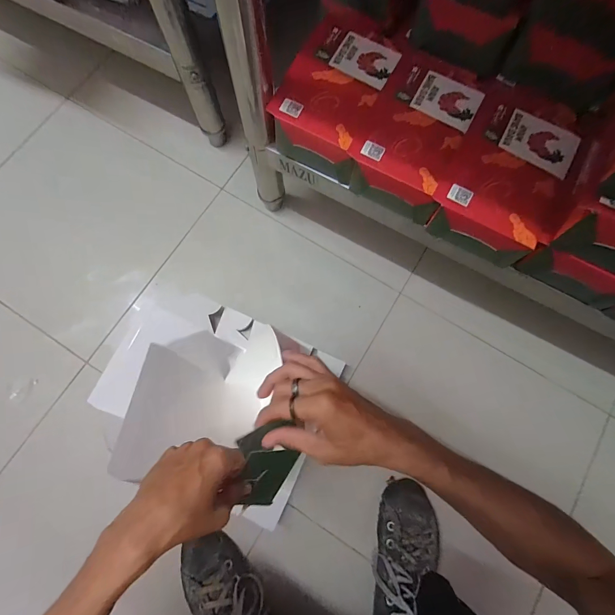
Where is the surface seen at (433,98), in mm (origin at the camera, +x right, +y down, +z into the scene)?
(154, -255, 406)

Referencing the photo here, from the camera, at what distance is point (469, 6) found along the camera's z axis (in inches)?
14.78

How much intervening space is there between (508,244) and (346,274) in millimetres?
334

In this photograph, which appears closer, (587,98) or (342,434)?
(342,434)

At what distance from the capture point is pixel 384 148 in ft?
1.266

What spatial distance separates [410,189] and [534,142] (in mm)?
159

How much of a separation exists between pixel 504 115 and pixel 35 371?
2.626ft

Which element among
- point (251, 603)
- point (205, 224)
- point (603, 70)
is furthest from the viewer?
point (205, 224)

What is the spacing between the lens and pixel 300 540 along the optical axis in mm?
506

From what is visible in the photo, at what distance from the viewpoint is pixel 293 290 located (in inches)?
27.40

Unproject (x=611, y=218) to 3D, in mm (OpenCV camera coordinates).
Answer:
(272, -79, 298)

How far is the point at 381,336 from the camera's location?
23.20 inches

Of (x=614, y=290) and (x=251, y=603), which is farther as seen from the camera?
(x=251, y=603)

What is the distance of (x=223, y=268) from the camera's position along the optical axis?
2.198ft

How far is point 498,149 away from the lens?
38.2cm

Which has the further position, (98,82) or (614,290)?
(98,82)

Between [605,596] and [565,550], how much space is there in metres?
0.033

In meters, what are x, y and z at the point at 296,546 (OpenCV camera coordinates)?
(-0.017, 0.365, 0.506)

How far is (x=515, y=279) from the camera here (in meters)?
0.435

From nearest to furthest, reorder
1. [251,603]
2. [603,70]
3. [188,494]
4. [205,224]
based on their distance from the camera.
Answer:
[188,494], [603,70], [251,603], [205,224]

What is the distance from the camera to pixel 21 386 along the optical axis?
563 millimetres

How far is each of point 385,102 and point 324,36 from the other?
122mm

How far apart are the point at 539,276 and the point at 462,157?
17.3cm
